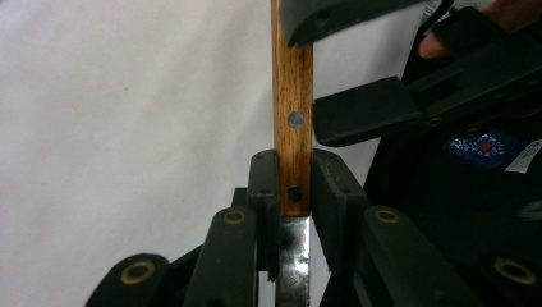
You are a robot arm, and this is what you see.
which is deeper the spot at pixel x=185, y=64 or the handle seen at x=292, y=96 From the camera's viewpoint, the farther of the spot at pixel x=185, y=64 and the handle seen at x=292, y=96 is the spot at pixel x=185, y=64.
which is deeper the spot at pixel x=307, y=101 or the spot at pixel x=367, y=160 From the camera's viewpoint, the farther of the spot at pixel x=307, y=101 and the spot at pixel x=367, y=160 is the spot at pixel x=367, y=160.
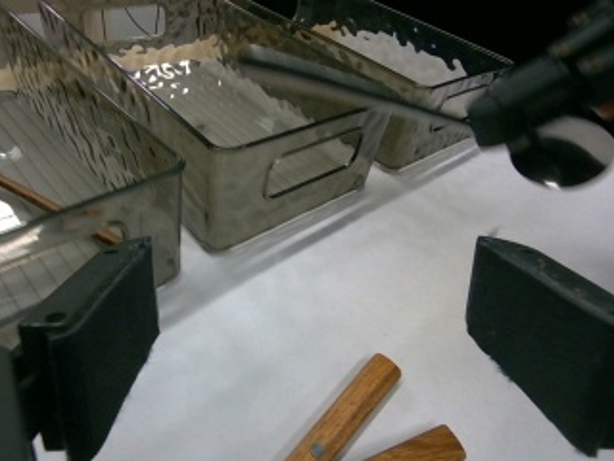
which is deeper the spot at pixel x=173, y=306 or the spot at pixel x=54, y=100 From the camera's viewpoint, the farther of the spot at pixel x=173, y=306 and the spot at pixel x=54, y=100 is the spot at pixel x=54, y=100.
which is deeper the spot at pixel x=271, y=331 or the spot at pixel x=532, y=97 From the camera's viewpoint, the farther of the spot at pixel x=271, y=331 and the spot at pixel x=532, y=97 is the spot at pixel x=271, y=331.
